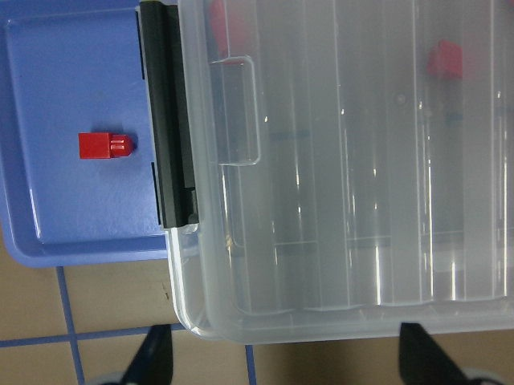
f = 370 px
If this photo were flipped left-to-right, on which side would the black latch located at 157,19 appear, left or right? right
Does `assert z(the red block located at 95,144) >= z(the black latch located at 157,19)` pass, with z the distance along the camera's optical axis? yes
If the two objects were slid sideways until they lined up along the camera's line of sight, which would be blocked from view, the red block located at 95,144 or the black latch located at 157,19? the red block
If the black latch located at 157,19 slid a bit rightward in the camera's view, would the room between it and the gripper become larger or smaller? smaller
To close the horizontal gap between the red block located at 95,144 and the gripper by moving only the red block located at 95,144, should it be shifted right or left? right
